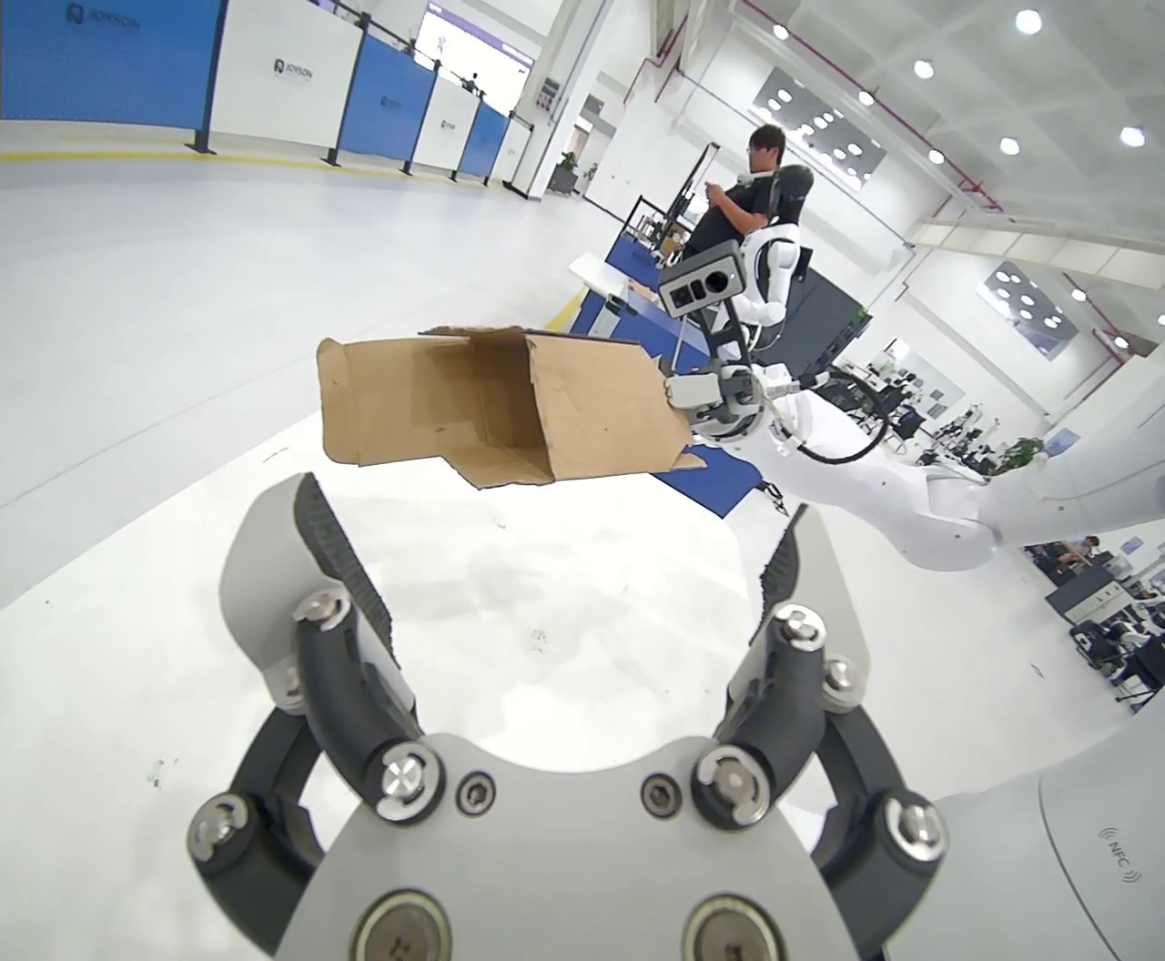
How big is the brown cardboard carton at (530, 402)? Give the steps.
Physical size ≈ 19.3 cm
Endpoints: (323, 417), (665, 393)
Apparent size = sqrt((665 - 323)^2 + (417 - 393)^2) = 343 px
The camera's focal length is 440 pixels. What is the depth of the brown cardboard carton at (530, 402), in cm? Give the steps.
Depth = focal length * physical size / apparent size = 440 * 19.3 / 343 = 24.8 cm
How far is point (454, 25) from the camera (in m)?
4.777
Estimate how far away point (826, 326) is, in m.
4.753
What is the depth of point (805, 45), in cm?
515.9
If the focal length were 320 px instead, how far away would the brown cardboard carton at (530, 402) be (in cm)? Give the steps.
Depth = focal length * physical size / apparent size = 320 * 19.3 / 343 = 18.0 cm
